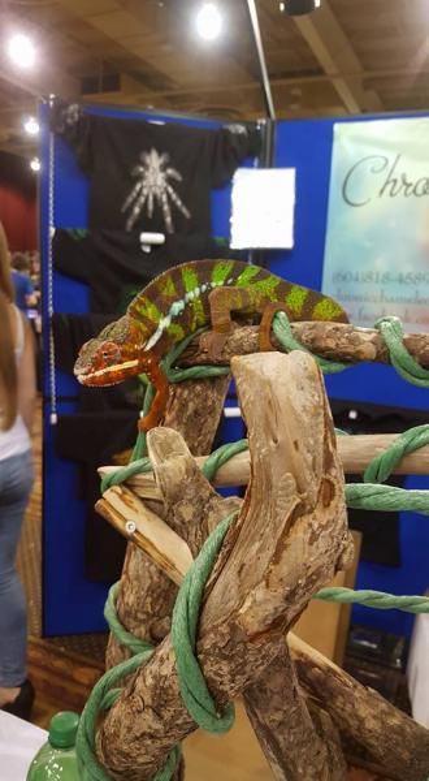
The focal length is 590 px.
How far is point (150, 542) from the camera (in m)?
0.521
